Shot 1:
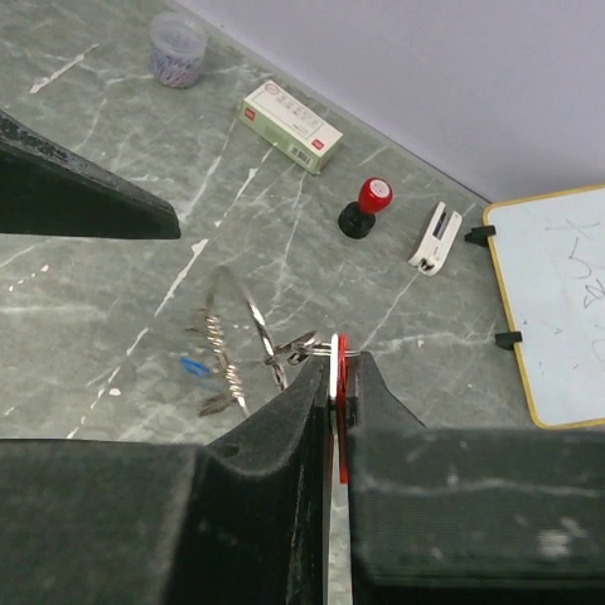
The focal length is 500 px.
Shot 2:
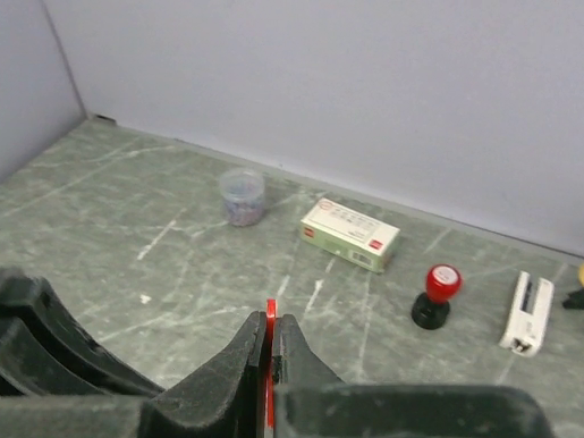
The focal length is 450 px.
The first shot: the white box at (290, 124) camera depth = 57 centimetres
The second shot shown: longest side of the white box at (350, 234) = 12 centimetres
